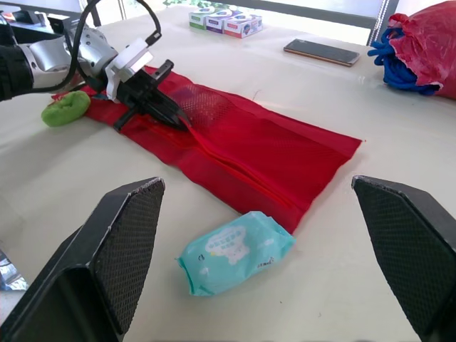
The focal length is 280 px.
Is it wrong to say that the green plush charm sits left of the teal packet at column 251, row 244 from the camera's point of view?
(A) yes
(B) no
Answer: (B) no
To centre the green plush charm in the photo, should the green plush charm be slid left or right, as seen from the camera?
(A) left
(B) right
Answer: (B) right
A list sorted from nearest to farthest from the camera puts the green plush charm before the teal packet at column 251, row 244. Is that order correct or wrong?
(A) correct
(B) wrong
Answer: (B) wrong
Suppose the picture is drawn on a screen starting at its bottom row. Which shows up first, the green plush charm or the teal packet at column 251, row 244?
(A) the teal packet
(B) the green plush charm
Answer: (A) the teal packet
